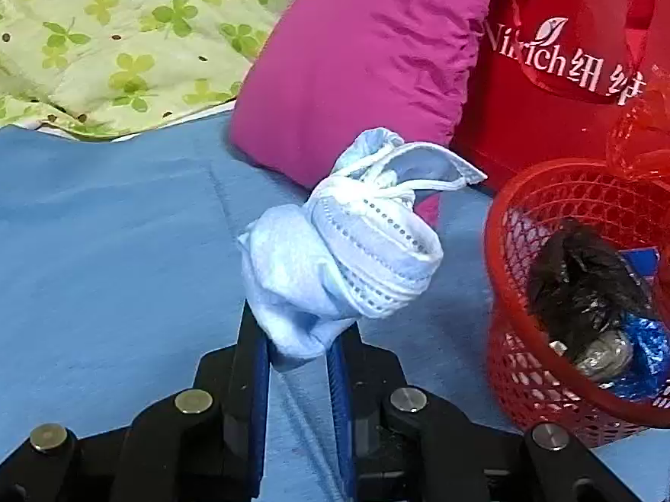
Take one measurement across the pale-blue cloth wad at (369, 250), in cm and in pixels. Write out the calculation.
True size ≈ 3.1 cm
Opposite edges: (316, 185), (410, 301)
Apparent size = √((410 − 316)² + (301 − 185)²) = 149 px
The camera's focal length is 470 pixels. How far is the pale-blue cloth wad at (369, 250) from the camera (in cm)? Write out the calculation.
Distance from the camera = focal length × true size / apparent size = 470 × 3.1 / 149 = 9.8 cm
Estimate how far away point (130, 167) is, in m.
0.69
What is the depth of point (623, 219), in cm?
34.7
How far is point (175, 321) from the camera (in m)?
0.43
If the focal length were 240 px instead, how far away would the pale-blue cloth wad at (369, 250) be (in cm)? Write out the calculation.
Distance from the camera = focal length × true size / apparent size = 240 × 3.1 / 149 = 5.0 cm
